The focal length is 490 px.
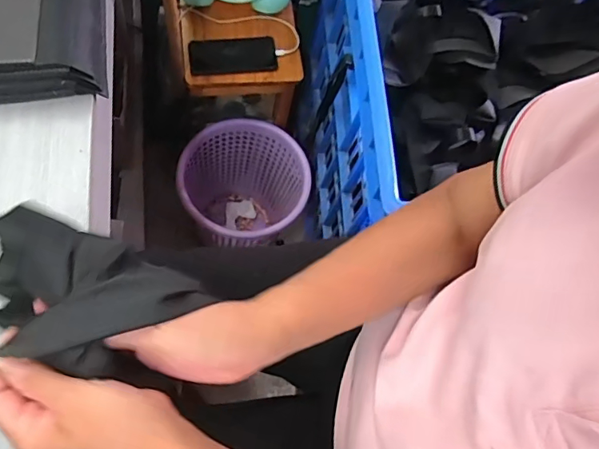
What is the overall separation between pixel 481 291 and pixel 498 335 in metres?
0.034

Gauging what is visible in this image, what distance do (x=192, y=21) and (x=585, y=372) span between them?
2.902 ft

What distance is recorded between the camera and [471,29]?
3.134 ft

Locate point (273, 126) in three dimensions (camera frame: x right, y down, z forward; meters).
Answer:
(-0.065, -0.207, 1.052)

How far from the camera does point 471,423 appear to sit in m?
0.309

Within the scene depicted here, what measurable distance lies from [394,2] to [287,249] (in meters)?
0.508

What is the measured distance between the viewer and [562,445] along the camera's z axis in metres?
0.257

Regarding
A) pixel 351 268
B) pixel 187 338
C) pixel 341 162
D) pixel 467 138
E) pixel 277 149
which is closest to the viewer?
pixel 187 338

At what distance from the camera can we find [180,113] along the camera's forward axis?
1140mm

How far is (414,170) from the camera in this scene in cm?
85.9

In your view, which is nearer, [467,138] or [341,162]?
[467,138]

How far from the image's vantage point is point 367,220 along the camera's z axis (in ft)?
2.455

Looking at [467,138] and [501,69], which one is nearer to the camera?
[467,138]

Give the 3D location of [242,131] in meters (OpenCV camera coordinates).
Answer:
(-0.133, -0.203, 1.067)

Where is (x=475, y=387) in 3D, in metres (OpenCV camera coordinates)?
(0.101, 0.099, 0.317)

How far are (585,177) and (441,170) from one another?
57.8cm

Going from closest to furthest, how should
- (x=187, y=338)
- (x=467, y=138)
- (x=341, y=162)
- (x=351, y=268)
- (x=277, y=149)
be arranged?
(x=187, y=338)
(x=351, y=268)
(x=467, y=138)
(x=341, y=162)
(x=277, y=149)

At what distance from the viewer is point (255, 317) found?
0.324 meters

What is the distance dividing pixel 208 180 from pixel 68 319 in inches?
35.33

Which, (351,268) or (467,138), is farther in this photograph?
(467,138)

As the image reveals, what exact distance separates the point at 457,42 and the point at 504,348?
2.522 feet

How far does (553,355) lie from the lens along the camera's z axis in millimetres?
272

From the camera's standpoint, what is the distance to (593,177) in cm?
26.7
